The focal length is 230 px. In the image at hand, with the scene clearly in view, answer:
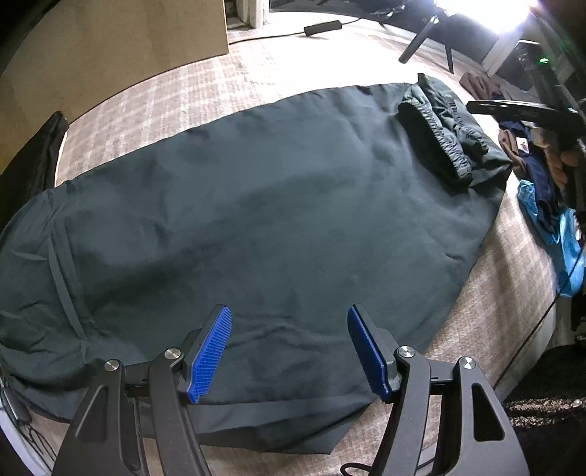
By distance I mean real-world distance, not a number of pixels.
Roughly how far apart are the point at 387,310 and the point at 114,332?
0.243 meters

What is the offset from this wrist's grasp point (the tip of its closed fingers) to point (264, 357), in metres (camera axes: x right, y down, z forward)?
(-0.019, 0.049, 0.026)

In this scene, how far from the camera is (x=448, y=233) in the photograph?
195 millimetres

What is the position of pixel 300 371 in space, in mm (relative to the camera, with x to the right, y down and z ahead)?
(8, 96, 156)

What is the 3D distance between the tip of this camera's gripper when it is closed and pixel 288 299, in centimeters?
3.9

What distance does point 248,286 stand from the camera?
0.170 m

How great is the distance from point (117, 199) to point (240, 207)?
13.9 centimetres

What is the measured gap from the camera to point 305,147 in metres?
0.206

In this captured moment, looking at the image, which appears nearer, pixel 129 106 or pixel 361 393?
pixel 361 393

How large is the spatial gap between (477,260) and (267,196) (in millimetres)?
242

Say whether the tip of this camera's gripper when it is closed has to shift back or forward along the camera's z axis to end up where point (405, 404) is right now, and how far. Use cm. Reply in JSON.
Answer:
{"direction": "back", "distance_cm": 8.3}

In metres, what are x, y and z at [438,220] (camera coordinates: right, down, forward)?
(0.155, -0.028, 0.198)

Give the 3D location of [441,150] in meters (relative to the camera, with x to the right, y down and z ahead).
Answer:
(0.184, -0.119, 0.211)

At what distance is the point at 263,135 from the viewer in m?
0.206

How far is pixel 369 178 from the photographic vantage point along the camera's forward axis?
0.202 metres

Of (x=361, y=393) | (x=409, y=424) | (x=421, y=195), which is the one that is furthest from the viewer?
(x=421, y=195)

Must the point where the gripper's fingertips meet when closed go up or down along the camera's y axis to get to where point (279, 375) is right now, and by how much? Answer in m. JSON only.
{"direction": "down", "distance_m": 0.064}

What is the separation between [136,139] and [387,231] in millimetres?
295

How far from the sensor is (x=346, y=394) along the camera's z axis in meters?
0.151

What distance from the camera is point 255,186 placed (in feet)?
0.626

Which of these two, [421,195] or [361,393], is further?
[421,195]

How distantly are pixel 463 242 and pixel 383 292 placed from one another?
121mm

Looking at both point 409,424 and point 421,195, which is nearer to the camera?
point 409,424

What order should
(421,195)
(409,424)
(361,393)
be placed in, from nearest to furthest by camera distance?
(409,424) < (361,393) < (421,195)

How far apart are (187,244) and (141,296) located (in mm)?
62

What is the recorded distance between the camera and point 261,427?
138mm

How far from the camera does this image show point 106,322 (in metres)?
0.148
